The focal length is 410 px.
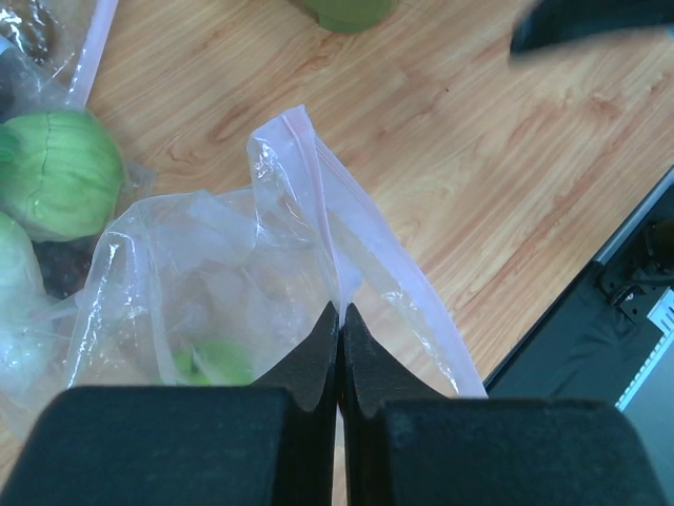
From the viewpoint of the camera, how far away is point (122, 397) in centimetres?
3.2

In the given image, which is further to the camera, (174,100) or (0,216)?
(174,100)

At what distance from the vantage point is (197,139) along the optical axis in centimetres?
38.9

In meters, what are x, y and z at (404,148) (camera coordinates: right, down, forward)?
(0.064, -0.114, 0.433)

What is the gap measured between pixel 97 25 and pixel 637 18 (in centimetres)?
40.8

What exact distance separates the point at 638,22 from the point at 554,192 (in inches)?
15.03

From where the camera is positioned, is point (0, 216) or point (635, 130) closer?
point (0, 216)

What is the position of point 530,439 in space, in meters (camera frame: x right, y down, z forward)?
(0.014, 0.014, 0.031)

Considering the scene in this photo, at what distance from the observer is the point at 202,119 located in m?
0.392

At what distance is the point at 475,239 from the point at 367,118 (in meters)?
0.171

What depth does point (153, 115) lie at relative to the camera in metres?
0.383

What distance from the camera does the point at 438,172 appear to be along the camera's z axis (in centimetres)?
43.8

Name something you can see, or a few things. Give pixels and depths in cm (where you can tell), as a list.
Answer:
- bag (200, 264)
- pale zip strip (339, 308): 13.3 cm

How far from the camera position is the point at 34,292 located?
26.7 centimetres

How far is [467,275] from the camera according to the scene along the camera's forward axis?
16.91 inches

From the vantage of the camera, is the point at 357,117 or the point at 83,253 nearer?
the point at 83,253

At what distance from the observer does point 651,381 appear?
455 millimetres

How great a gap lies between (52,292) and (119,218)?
2.91 inches
